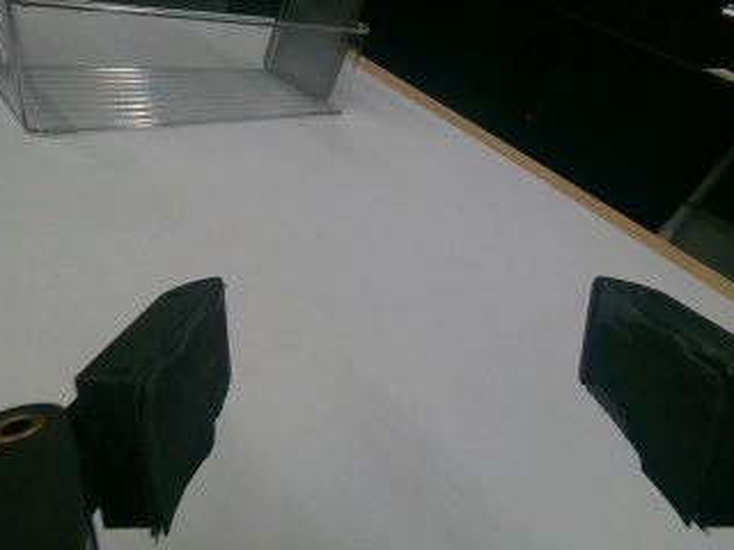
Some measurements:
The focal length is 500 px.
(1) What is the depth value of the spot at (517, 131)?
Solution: From the lens, the spot at (517, 131) is about 154.5 cm away.
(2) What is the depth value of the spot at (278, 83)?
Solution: From the lens, the spot at (278, 83) is about 43.5 cm away.
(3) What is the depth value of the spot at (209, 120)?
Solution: From the lens, the spot at (209, 120) is about 35.5 cm away.
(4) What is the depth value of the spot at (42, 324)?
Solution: From the lens, the spot at (42, 324) is about 18.8 cm away.
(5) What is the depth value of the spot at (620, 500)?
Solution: From the lens, the spot at (620, 500) is about 20.7 cm away.
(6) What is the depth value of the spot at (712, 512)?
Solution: From the lens, the spot at (712, 512) is about 7.0 cm away.
